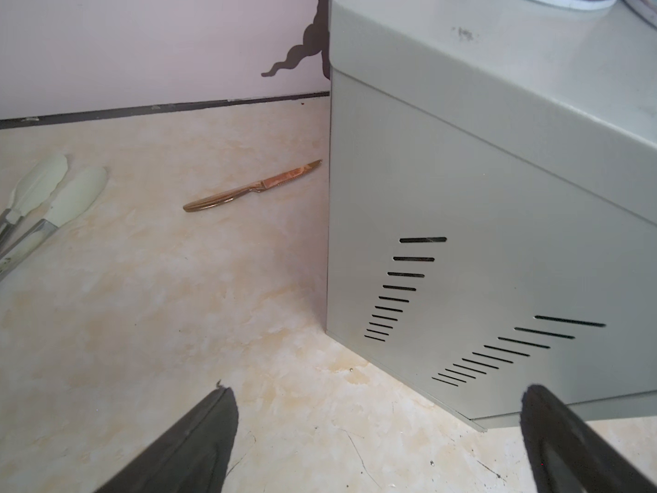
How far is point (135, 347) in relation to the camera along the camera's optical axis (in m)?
0.393

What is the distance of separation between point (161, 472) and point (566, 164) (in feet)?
0.412

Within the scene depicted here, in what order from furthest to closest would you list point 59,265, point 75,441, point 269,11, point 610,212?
point 269,11 → point 59,265 → point 75,441 → point 610,212

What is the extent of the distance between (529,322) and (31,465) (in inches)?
17.67

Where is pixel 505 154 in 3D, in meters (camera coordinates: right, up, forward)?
(0.058, 0.028, 0.092)

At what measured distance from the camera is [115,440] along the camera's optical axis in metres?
0.351

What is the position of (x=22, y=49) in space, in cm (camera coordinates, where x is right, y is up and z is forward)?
(-42.9, 26.4, 50.3)

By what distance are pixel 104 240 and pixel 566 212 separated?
1.693 ft

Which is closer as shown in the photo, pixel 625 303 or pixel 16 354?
pixel 625 303

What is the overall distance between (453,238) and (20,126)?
2.267ft

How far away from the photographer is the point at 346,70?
0.104 meters

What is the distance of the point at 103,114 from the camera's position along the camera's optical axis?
582 millimetres

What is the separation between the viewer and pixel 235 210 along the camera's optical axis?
1.574 feet

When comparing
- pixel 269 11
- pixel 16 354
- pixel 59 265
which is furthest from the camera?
pixel 269 11

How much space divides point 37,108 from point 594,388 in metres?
0.791

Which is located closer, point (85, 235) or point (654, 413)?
point (654, 413)

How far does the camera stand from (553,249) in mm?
107

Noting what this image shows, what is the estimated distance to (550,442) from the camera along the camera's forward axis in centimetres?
7.5

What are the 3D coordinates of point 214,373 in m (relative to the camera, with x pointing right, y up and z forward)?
(-0.122, -0.131, 0.378)

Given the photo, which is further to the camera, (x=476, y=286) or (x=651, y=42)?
(x=476, y=286)

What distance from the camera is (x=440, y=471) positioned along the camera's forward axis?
326 millimetres

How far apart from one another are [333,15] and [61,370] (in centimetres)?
44.3

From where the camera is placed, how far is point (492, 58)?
0.080m
